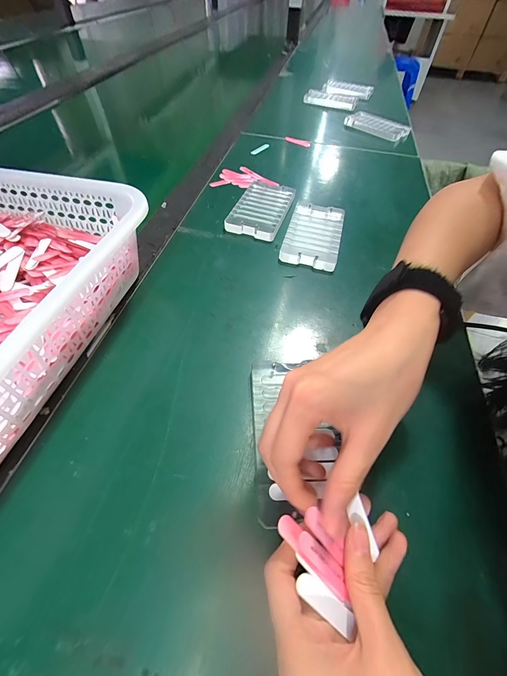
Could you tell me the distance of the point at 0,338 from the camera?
0.746ft

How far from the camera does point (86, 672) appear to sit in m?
0.151

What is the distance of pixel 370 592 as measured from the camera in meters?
0.140

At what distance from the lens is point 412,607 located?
0.554 feet

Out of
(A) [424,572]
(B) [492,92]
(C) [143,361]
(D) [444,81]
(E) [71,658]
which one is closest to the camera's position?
(E) [71,658]

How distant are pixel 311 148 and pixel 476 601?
61.6 cm

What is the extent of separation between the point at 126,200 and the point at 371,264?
0.275 m

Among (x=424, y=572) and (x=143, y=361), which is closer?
(x=424, y=572)

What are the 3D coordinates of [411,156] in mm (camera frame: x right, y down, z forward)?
(272, -312, 497)

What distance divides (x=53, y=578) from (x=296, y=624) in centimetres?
14.4

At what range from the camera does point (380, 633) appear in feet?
0.421

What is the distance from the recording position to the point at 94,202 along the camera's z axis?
0.957 feet

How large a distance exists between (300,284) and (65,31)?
5.647ft

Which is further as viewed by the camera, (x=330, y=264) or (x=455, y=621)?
(x=330, y=264)

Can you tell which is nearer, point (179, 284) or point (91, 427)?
point (91, 427)

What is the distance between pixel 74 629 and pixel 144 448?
9.8 centimetres

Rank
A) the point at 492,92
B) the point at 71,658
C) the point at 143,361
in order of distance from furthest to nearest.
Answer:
the point at 492,92 → the point at 143,361 → the point at 71,658

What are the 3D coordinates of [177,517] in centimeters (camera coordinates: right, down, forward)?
(-5.0, 11.9, 19.1)

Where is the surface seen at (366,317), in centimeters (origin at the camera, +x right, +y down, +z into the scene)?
(8.4, -1.5, 21.4)

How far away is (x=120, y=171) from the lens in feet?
5.167

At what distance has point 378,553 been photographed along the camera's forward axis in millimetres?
163

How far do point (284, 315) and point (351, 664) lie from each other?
240mm

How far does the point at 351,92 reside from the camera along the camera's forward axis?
64.5cm
